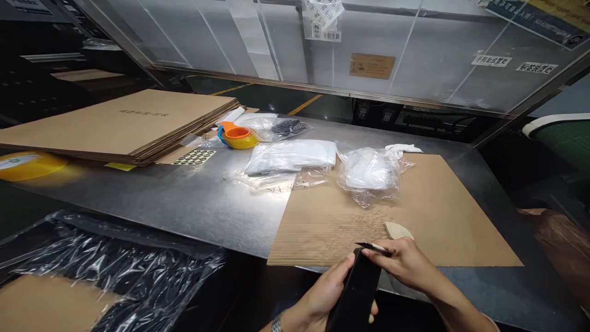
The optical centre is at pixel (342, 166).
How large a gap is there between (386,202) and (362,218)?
0.294ft

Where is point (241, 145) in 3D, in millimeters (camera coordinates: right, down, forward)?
(-375, -101, 543)

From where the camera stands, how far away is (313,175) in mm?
463

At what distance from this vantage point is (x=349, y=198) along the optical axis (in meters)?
0.41

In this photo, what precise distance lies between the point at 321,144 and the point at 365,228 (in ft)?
1.23

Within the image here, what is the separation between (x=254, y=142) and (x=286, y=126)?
142mm

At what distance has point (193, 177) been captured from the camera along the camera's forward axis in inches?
17.33

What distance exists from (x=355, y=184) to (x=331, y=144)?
8.99 inches

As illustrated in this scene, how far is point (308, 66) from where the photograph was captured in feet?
1.76

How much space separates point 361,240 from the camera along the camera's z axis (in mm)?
336

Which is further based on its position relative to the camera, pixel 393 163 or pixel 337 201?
pixel 393 163

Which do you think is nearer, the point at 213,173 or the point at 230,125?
the point at 213,173

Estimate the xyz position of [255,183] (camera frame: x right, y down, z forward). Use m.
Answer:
(-0.256, 0.068, 0.432)

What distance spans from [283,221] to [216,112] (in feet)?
2.25

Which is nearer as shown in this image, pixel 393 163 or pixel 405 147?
pixel 393 163

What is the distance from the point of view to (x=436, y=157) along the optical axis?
582 mm

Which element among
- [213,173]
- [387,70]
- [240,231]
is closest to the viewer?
[240,231]

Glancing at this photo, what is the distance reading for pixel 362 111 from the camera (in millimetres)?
895

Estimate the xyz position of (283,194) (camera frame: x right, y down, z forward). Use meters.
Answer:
(-0.168, 0.107, 0.412)

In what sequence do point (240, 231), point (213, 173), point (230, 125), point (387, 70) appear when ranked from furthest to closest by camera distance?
1. point (230, 125)
2. point (387, 70)
3. point (213, 173)
4. point (240, 231)

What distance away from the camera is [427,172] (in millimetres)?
508

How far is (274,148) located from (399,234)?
489 millimetres

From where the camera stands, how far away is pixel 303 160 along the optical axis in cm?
45.8
